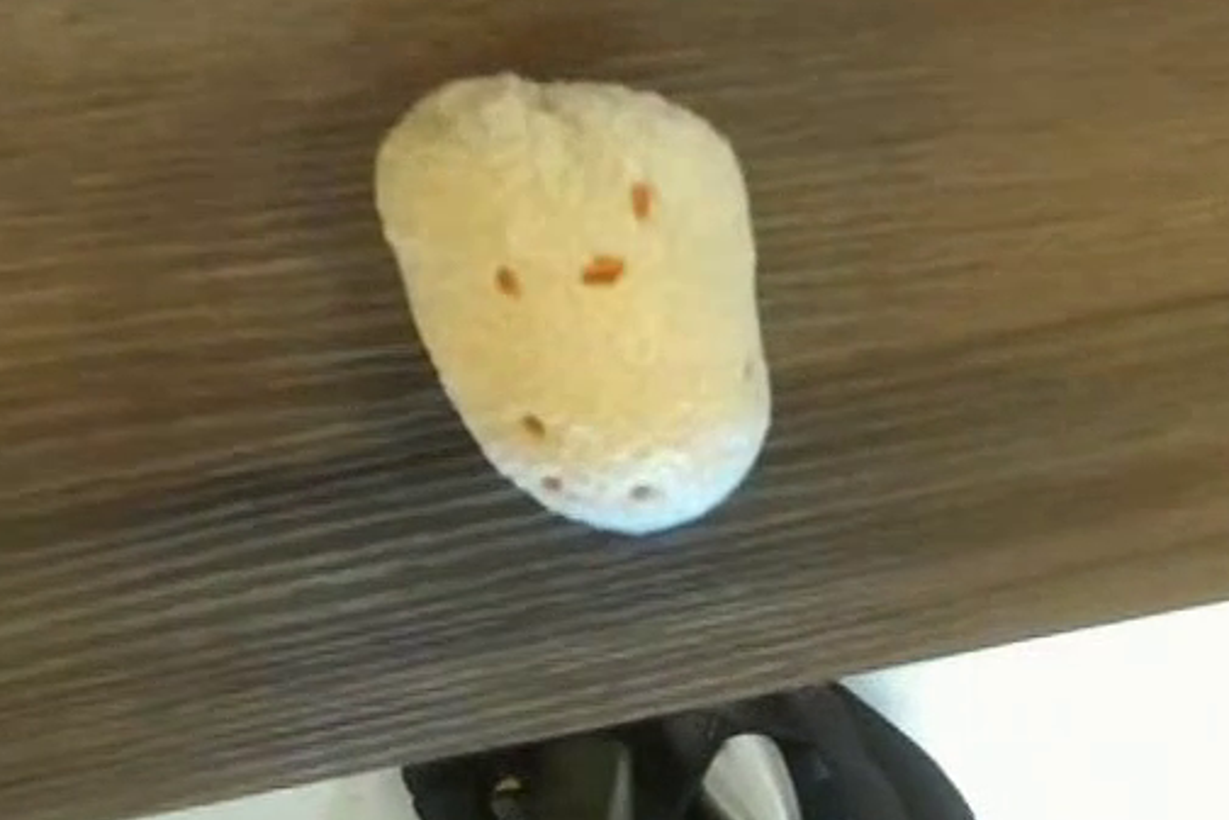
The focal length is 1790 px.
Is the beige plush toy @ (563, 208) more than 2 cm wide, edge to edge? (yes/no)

Yes.

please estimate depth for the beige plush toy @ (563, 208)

17.7 cm.

